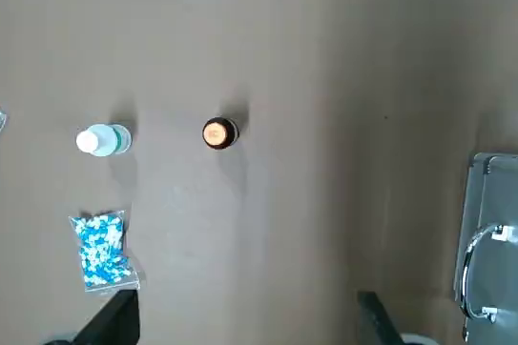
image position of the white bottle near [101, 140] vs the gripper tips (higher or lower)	higher
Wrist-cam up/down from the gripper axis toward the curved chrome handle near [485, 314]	down
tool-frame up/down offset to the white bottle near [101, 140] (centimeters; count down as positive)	-6
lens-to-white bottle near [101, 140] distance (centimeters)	50
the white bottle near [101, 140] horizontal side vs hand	left
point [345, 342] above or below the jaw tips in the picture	below
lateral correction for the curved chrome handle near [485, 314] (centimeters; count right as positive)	25
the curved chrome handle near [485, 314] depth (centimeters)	41
